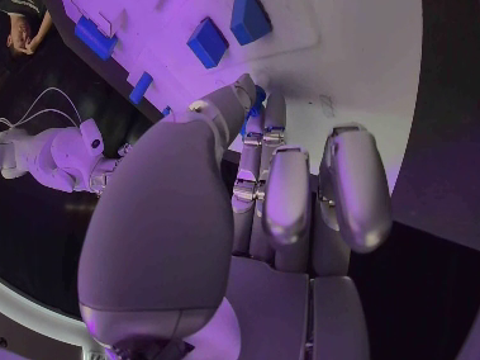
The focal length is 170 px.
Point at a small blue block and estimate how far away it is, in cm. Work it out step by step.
Pixel: (207, 41)
Endpoints: (196, 28), (219, 58)
Span in pixels = √((219 − 196)² + (58 − 28)²) = 38 px
Physical span ≈ 2.2 cm
Distance = focal length × physical span / span in pixels = 170 × 2.2 / 38 = 9.8 cm
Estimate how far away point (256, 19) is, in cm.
7.3
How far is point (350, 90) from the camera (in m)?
0.086
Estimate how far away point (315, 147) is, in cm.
16.1
